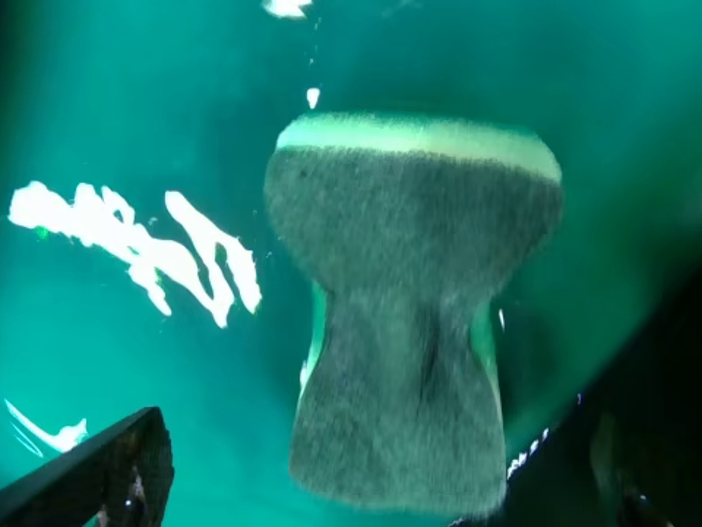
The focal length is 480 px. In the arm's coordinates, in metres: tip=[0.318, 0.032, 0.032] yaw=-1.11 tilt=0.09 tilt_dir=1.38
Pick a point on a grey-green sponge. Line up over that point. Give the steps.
Grey-green sponge: at (411, 308)
Going straight down, the gripper lands at: (381, 401)
Gap right in the image ≈ 0.005 m
Gap up in the image ≈ 0.023 m
Image right, in the arm's axes = (cos(yaw), sin(yaw)) = (cos(-1.11), sin(-1.11)) = (0.445, -0.896)
Image up, in the arm's axes = (-sin(yaw), cos(yaw)) = (0.896, 0.445)
Move = gap right × image right + gap up × image up = 0.005 × (0.445, -0.896) + 0.023 × (0.896, 0.445) = (0.023, 0.006) m
Target = tip + move = (0.318, 0.032) + (0.023, 0.006) = (0.341, 0.038) m
Length of the move = √(0.023² + 0.006²) = 0.024 m
Lined up before moving (within 0.02 m)? 0.024 ≥ 0.02, so no
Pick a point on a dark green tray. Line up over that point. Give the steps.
Dark green tray: at (89, 352)
Going straight down, the gripper lands at: (381, 401)
Gap right in the image ≈ -0.090 m
Gap up in the image ≈ -0.011 m, ignoring height (the point only appears above the landing spot because of the viewpoint)
Image right, in the arm's axes = (cos(yaw), sin(yaw)) = (cos(-1.11), sin(-1.11)) = (0.445, -0.896)
Image up, in the arm's axes = (-sin(yaw), cos(yaw)) = (0.896, 0.445)
Move = gap right × image right + gap up × image up = -0.090 × (0.445, -0.896) + (-0.011) × (0.896, 0.445) = (-0.050, 0.076) m
Target = tip + move = (0.318, 0.032) + (-0.050, 0.076) = (0.268, 0.108) m
Length of the move = √((-0.050)² + 0.076²) = 0.091 m
Lined up before moving (within 0.02 m)? 0.091 ≥ 0.02, so no
